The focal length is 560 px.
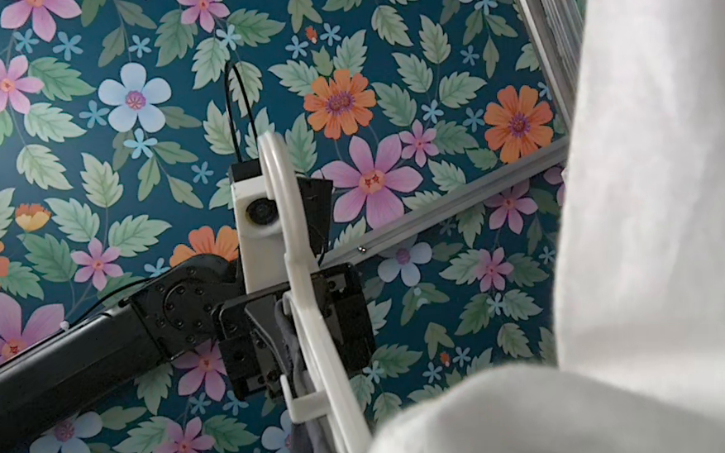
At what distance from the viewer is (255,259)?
0.37m

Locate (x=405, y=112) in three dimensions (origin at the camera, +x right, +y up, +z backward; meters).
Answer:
(0.071, 0.160, -0.828)

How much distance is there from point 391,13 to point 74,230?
0.52m

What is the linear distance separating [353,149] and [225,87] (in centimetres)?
19.4

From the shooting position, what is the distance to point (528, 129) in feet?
2.80

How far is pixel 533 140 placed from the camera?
2.808 feet

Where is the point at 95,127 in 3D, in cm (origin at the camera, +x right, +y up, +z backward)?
(-35.0, 12.4, -78.8)

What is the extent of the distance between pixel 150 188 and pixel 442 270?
17.04 inches

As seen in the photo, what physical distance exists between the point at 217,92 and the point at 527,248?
515mm

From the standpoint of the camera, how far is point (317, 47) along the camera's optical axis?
808 mm

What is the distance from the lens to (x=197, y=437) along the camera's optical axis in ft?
2.72

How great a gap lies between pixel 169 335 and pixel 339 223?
0.40 metres

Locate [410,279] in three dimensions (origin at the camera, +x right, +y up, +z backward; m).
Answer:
(0.081, -0.075, -0.849)

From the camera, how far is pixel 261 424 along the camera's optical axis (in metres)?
0.84

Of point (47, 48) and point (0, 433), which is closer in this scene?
point (0, 433)

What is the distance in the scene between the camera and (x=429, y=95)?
83.1 cm

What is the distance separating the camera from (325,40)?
80.9 centimetres

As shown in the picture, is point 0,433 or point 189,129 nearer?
point 0,433

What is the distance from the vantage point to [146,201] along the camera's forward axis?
2.630ft

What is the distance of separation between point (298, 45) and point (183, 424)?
20.85 inches
